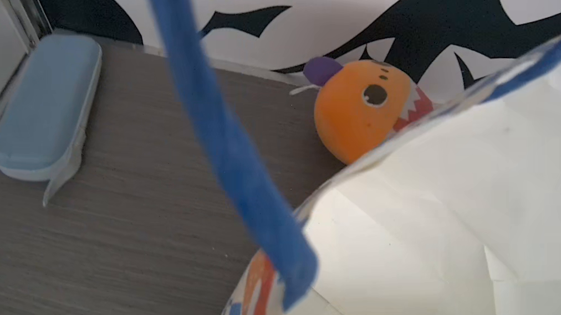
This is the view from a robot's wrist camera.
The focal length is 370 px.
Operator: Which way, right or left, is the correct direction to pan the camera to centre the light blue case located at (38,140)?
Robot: left
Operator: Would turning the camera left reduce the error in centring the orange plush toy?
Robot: no
